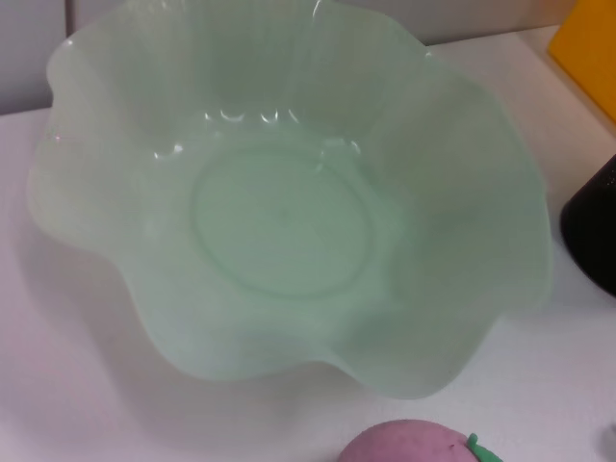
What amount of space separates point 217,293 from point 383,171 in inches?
4.83

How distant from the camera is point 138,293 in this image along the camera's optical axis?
191 mm

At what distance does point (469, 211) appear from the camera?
0.932ft

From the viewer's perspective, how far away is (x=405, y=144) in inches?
12.48

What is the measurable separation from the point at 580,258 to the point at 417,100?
12.5 cm

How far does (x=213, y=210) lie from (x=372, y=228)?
0.08 metres

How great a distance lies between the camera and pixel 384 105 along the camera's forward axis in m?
0.32

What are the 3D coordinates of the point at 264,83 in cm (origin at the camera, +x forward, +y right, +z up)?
(31.7, -2.0, 8.1)

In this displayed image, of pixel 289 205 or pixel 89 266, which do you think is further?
pixel 289 205

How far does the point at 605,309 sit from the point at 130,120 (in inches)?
10.28

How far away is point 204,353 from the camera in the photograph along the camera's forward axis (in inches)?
7.70

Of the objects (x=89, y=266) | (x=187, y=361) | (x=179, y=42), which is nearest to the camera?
(x=187, y=361)

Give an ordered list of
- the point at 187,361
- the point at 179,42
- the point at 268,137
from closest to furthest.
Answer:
the point at 187,361 → the point at 179,42 → the point at 268,137

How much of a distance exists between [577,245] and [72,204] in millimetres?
261

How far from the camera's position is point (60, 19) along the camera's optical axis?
0.27 m

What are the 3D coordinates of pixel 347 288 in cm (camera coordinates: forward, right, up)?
(27.7, 2.2, -2.6)

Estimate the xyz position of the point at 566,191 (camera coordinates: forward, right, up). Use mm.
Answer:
(364, 163, 26)

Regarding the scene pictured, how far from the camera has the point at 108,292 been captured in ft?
0.80

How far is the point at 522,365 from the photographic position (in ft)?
0.91

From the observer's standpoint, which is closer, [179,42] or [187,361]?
[187,361]

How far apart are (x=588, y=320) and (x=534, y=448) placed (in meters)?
0.09

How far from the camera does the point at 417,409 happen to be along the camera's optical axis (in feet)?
0.82
